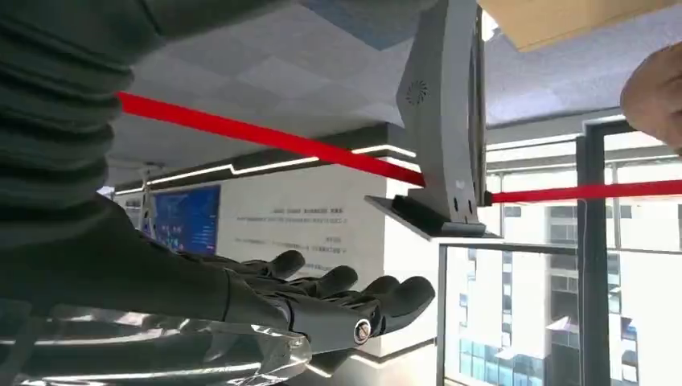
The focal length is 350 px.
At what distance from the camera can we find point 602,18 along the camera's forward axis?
41.2 centimetres

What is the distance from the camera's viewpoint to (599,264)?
2.71m
